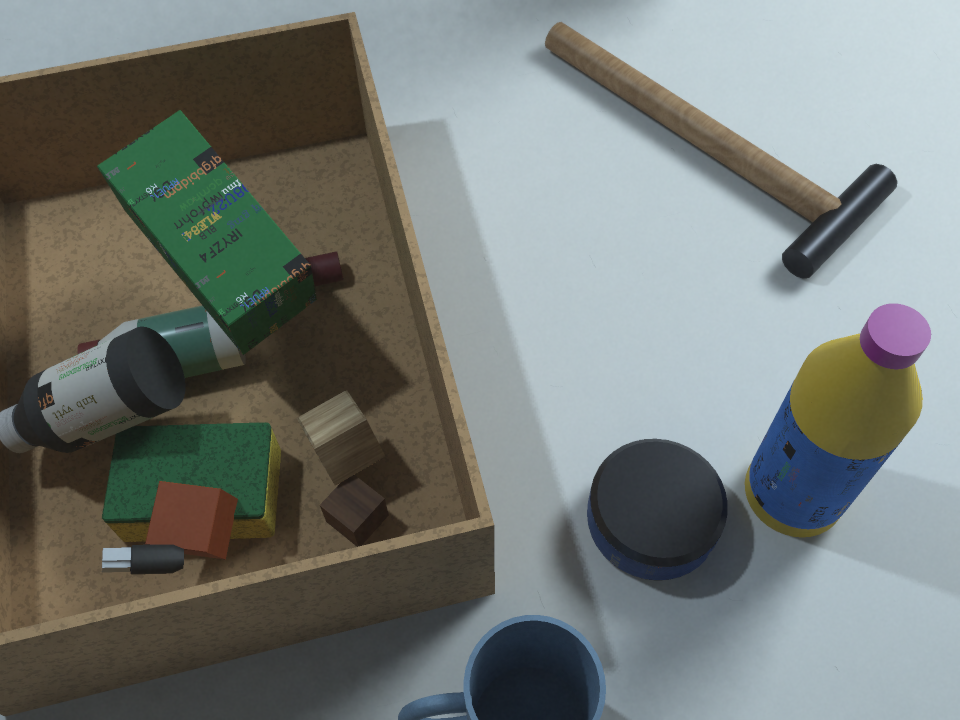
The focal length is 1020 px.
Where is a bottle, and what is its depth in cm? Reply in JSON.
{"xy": [96, 394], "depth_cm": 60.4}
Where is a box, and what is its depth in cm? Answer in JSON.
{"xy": [211, 231], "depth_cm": 61.7}
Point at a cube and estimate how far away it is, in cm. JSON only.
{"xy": [341, 437], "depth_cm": 62.0}
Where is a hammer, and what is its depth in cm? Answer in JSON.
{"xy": [738, 154], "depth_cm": 78.1}
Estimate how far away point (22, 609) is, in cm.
63.2
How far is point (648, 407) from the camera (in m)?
0.699
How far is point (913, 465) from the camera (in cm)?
67.4
